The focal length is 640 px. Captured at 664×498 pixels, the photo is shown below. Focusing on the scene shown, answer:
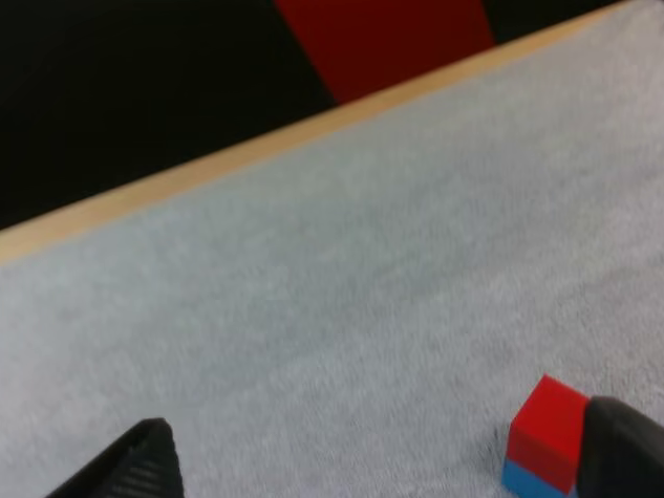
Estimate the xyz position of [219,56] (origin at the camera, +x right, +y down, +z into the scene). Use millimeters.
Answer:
(-163, -280, 944)

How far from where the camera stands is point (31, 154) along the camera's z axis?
0.90 m

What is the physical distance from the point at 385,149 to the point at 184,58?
0.41m

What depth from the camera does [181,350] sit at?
50.8 centimetres

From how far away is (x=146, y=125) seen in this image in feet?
3.13

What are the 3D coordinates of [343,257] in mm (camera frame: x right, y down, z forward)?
(10, 7, 556)

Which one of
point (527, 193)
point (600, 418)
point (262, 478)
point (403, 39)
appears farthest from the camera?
point (403, 39)

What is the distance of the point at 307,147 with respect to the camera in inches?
26.54

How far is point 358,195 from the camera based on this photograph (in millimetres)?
611

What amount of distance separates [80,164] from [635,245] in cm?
74.7

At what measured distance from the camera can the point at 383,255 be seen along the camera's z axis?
1.810ft

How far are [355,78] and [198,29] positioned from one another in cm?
27.9

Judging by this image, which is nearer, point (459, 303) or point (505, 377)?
point (505, 377)

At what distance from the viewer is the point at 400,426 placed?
1.439 feet

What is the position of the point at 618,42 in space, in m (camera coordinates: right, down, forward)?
(0.331, -0.239, 0.741)

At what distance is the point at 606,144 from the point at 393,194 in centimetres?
21.3

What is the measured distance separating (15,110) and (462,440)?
28.86 inches

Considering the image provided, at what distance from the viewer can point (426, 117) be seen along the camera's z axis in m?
0.68

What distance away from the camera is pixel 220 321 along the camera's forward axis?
20.63 inches

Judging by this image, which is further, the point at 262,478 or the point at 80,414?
the point at 80,414

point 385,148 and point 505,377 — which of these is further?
point 385,148

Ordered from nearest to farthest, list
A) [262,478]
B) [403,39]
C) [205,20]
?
[262,478] → [205,20] → [403,39]

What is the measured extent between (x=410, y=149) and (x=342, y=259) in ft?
0.53
